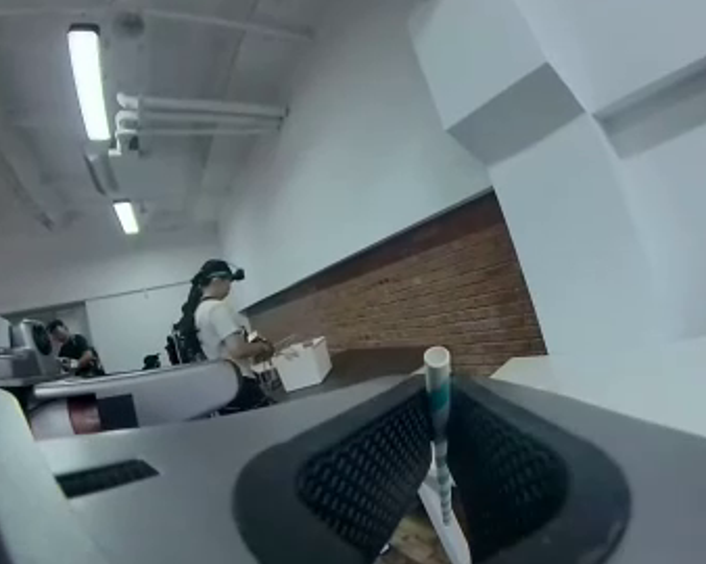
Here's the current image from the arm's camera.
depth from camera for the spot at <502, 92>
~28.2 in

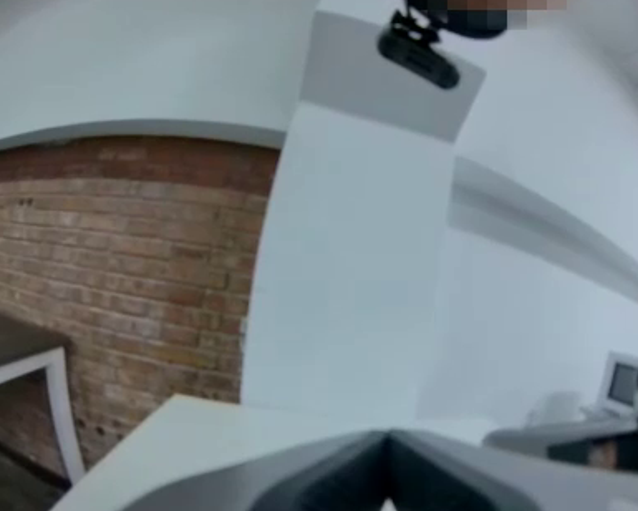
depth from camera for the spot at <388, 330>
~20.4 in

